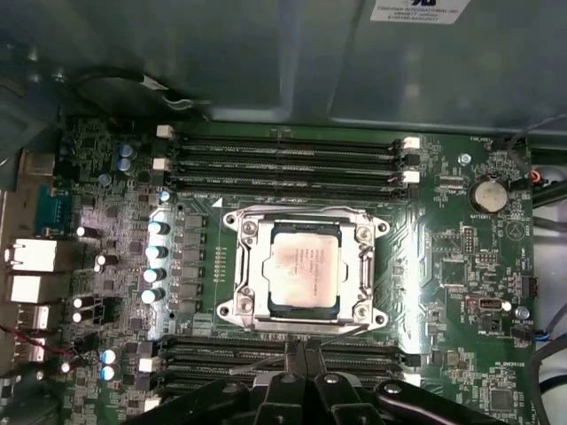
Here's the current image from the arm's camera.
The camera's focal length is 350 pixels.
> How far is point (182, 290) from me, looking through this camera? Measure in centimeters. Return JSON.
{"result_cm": 21.0}
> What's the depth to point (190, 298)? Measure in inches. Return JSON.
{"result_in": 8.4}
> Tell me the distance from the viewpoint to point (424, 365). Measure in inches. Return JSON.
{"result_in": 8.3}
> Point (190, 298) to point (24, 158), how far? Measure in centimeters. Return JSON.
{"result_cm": 12.5}
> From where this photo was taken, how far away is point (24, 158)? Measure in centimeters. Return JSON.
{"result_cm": 19.9}
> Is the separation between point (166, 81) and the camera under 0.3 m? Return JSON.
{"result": true}
